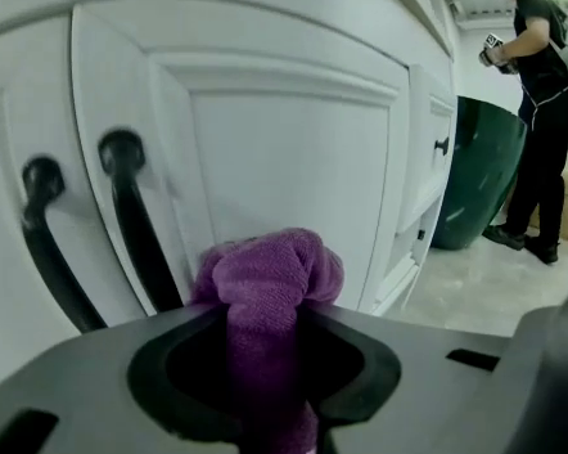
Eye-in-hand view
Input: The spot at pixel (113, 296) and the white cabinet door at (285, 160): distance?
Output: Around 128mm.
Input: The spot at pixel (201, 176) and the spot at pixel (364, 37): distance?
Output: Around 175mm.
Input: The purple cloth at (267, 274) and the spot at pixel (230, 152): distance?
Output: Around 64mm.
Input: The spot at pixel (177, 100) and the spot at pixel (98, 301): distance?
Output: Around 113mm.
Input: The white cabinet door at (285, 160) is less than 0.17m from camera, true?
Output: yep
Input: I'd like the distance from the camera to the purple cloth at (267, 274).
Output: 87mm from the camera.
